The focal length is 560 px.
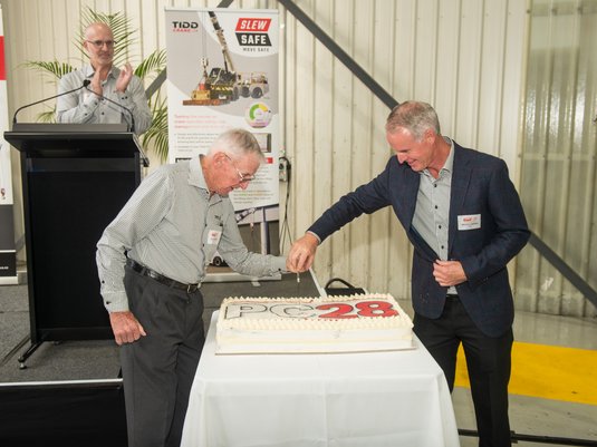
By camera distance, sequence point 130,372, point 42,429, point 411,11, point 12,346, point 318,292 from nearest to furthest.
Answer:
point 130,372
point 42,429
point 12,346
point 318,292
point 411,11

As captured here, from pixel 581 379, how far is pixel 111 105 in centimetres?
338

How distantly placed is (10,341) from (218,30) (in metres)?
2.77

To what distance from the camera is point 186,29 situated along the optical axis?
4454 millimetres

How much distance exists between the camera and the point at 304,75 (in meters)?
5.38

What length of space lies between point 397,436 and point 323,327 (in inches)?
14.5

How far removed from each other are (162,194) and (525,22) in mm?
4345

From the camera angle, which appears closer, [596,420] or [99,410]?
[99,410]

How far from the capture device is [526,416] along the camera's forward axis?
3102 mm

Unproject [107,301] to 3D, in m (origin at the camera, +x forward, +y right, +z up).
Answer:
(1.86, -0.63, -0.26)

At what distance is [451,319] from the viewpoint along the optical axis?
2.19 meters

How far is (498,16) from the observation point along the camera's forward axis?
5.12 m

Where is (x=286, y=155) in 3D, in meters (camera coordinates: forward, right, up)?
(5.49, -0.12, 0.67)

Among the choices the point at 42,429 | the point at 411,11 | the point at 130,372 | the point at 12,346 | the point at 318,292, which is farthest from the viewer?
the point at 411,11

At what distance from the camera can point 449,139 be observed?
2189 mm

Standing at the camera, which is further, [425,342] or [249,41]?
[249,41]

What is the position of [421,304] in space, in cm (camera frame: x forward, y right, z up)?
(226, 49, -33)

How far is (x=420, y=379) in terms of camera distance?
151cm

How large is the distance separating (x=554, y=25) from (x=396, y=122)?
3.61 metres

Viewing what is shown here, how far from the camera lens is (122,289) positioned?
6.14 ft

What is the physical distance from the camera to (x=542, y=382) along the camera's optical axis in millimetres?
3571

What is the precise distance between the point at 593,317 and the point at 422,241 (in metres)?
3.57

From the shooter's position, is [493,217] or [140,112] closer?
[493,217]
